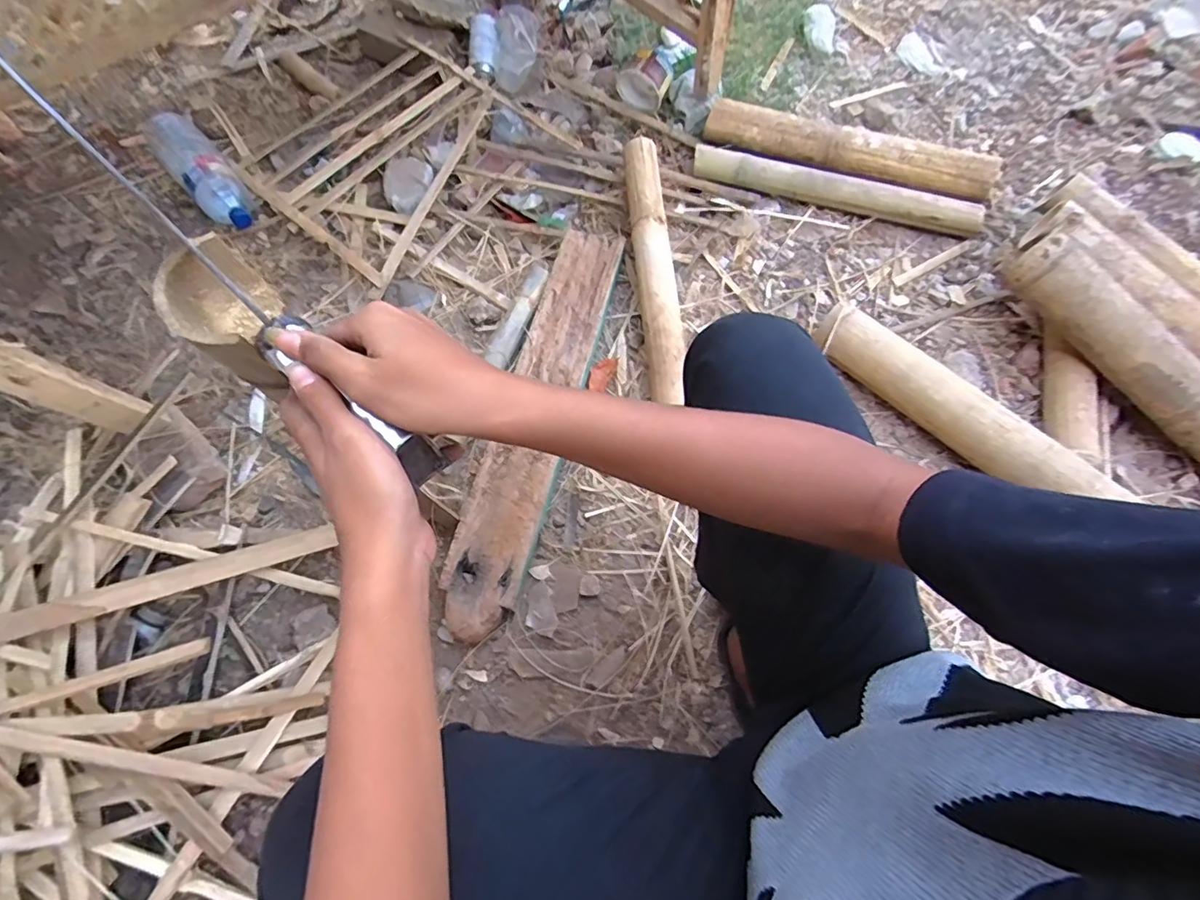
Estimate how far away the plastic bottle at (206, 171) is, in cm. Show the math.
Opposite edges: (152, 116), (250, 226)
Real span ≈ 28.6 cm
Apparent span = sqrt((250 - 152)^2 + (226 - 116)^2) = 147 px
Focal length ≈ 530 px
Depth = focal length * real span / apparent span = 530 * 28.6 / 147 = 103.1 cm
